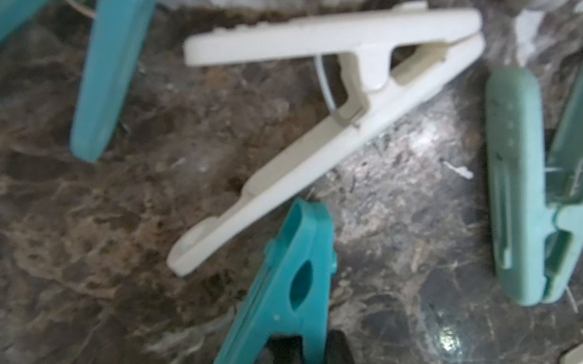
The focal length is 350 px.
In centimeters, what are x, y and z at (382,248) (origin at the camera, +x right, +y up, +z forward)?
(2.5, -1.6, 9.5)

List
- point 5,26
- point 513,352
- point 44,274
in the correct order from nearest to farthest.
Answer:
point 5,26 < point 44,274 < point 513,352

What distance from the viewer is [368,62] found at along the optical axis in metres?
0.065

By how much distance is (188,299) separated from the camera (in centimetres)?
9.1

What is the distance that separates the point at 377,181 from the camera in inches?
3.47

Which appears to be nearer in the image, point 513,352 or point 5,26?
point 5,26

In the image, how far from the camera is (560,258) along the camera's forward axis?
89 millimetres

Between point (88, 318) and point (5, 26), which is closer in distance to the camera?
point (5, 26)

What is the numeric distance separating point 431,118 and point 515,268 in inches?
1.68

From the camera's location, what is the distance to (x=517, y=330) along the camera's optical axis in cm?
11.1

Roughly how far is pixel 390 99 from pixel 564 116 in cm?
5.7

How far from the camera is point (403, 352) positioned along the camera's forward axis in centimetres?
10.7

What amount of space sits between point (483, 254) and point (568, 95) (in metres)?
0.046

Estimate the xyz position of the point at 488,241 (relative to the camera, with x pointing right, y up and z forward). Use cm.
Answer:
(5.6, -1.6, 9.9)

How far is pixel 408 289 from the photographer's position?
0.100 metres

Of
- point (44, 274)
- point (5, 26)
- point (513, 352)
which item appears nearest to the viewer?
point (5, 26)

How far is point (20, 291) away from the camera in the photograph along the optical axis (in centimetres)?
8.4

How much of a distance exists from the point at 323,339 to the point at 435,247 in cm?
3.9

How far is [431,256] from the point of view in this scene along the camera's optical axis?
98 mm

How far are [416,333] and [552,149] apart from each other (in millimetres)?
62

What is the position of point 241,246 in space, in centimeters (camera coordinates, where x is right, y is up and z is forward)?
(-1.2, -1.4, 8.8)

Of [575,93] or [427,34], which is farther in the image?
[575,93]
